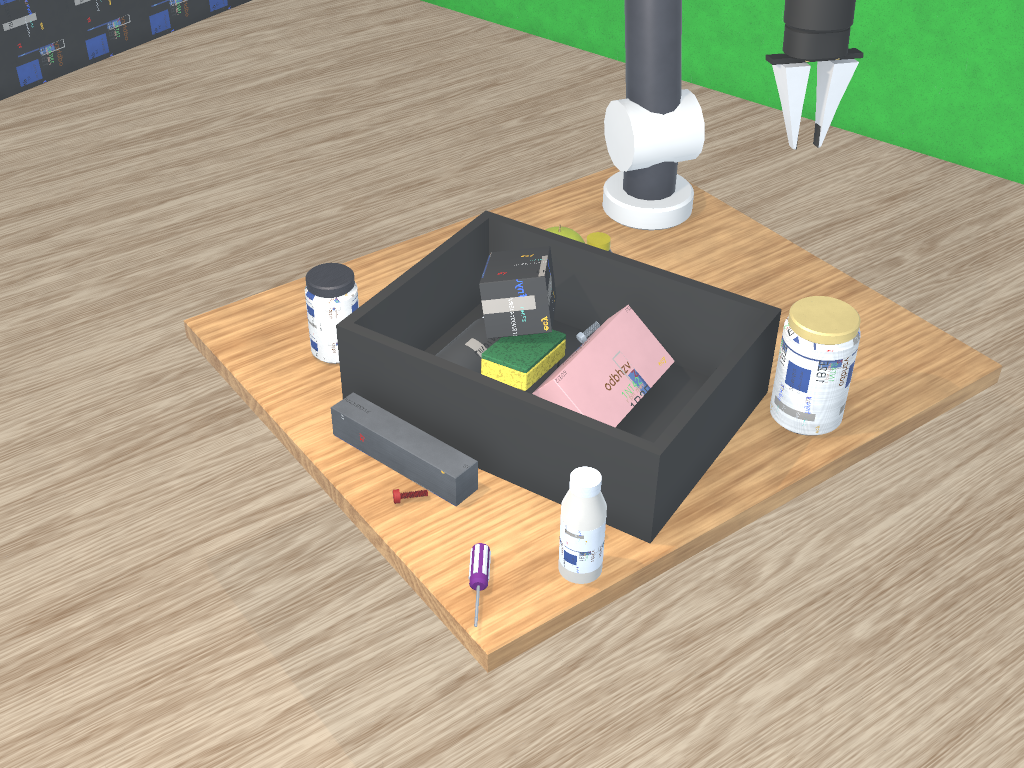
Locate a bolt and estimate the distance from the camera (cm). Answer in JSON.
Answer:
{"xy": [404, 495], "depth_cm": 133.6}

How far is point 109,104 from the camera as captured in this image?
4.003 metres

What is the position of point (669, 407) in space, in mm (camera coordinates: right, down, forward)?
(183, 27, 1468)

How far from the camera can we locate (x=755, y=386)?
1.441m

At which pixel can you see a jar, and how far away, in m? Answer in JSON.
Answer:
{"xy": [328, 306], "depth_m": 1.474}

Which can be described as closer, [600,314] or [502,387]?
[502,387]

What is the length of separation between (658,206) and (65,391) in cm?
164.1

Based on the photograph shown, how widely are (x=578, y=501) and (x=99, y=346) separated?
2.076 metres

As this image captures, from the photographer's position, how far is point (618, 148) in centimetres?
175.5

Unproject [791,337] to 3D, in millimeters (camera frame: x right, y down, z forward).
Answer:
(304, -51, 1373)

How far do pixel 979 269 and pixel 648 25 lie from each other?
6.365 feet

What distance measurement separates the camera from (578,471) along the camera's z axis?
120.0 cm

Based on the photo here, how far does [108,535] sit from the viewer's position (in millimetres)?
2486

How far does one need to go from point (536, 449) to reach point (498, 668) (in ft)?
3.338

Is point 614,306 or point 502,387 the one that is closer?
point 502,387

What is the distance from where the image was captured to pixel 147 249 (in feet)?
10.902

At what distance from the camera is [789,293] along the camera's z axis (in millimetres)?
1665

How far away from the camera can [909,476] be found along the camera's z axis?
2647 millimetres

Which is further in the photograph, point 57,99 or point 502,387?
point 57,99
